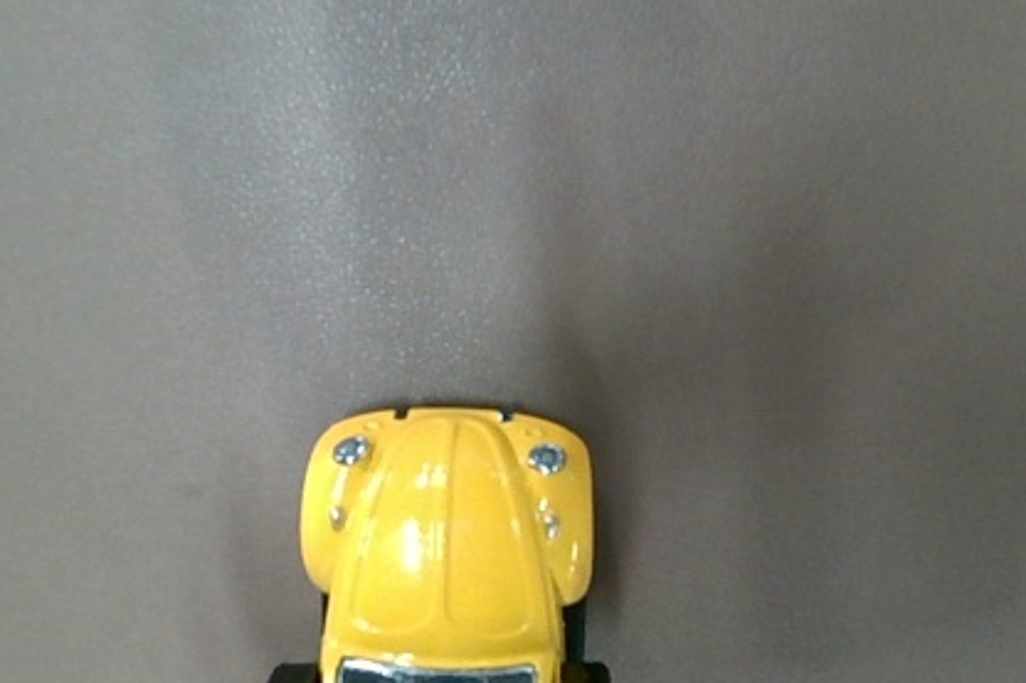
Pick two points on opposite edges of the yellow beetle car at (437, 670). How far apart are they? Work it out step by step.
Physical span ≈ 3.6 cm
Edges: (321, 670), (561, 670)
Apparent span = 561 - 321 = 240 px
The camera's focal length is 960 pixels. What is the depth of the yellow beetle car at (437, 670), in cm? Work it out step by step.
Depth = focal length · physical span / apparent span = 960 · 3.6 / 240 = 14.4 cm
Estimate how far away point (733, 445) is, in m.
0.159
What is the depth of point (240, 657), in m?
0.173
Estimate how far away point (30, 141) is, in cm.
15.9
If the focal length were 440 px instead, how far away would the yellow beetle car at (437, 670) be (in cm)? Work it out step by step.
Depth = focal length · physical span / apparent span = 440 · 3.6 / 240 = 6.6 cm
